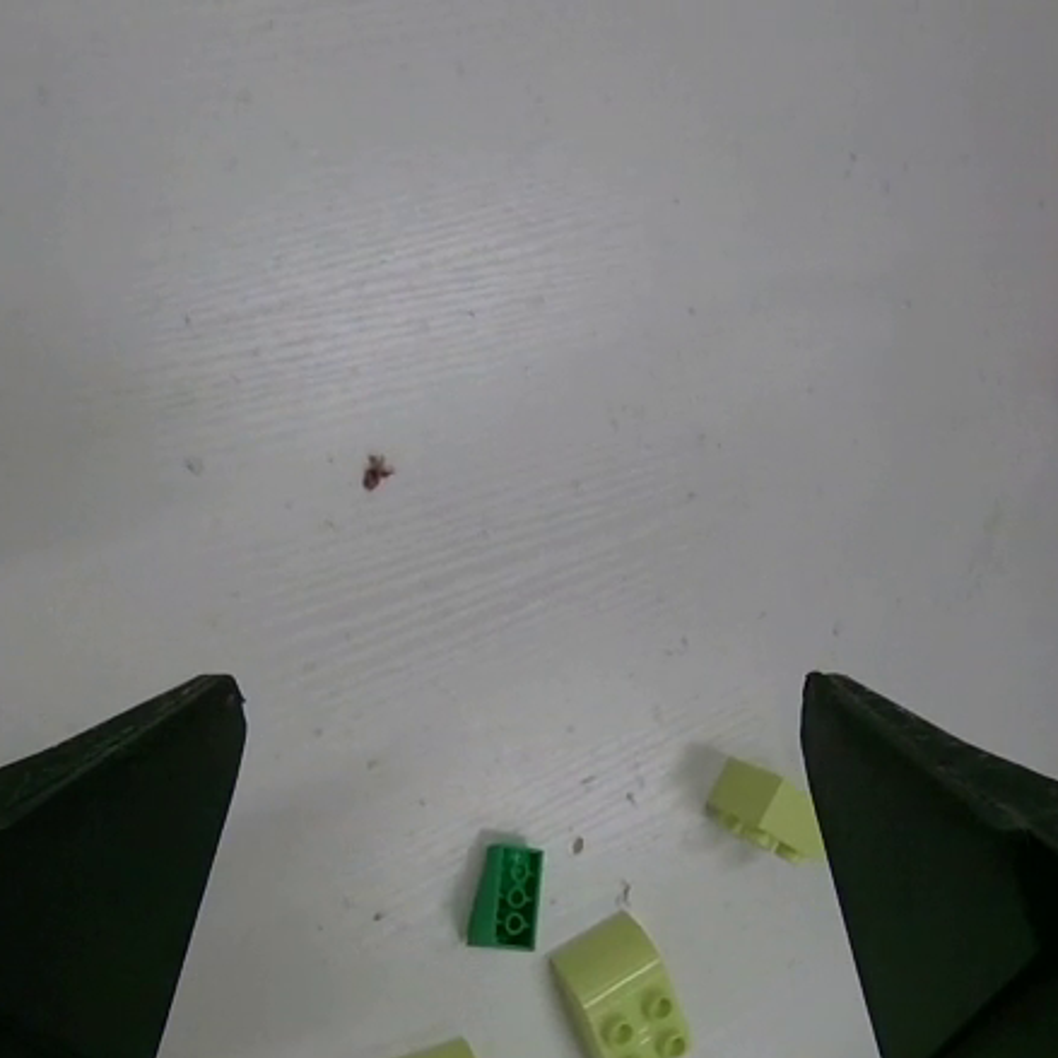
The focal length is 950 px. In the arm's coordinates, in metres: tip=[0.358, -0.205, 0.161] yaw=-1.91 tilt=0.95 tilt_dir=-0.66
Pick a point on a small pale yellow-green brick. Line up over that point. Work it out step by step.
Small pale yellow-green brick: pixel (755, 806)
Going straight down, the gripper lands at: (337, 641)
Gap right in the image: about 0.138 m
Gap up in the image: about -0.060 m
Image right, in the arm's axes = (cos(yaw), sin(yaw)) = (cos(-1.91), sin(-1.91)) = (-0.333, -0.943)
Image up, in the arm's axes = (-sin(yaw), cos(yaw)) = (0.943, -0.333)
Move = gap right * image right + gap up * image up = 0.138 * (-0.333, -0.943) + (-0.060) * (0.943, -0.333) = (-0.103, -0.110) m
New position = tip + move = (0.358, -0.205) + (-0.103, -0.110) = (0.255, -0.315) m
Distance to move = sqrt((-0.103)^2 + (-0.110)^2) = 0.151 m
Lined up to begin with (within 0.02 m)? 0.151 >= 0.02, so no
